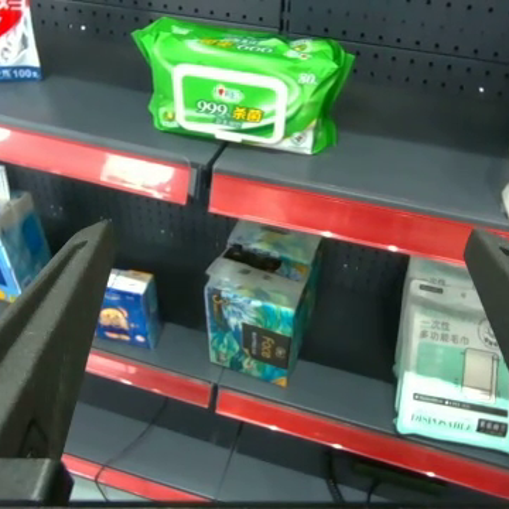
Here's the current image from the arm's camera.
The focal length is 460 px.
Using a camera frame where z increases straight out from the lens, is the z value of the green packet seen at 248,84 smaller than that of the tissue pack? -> yes
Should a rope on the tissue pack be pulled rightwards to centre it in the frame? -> yes
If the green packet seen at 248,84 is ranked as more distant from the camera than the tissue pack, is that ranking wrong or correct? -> wrong
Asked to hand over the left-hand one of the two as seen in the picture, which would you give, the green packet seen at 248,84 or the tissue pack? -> the tissue pack
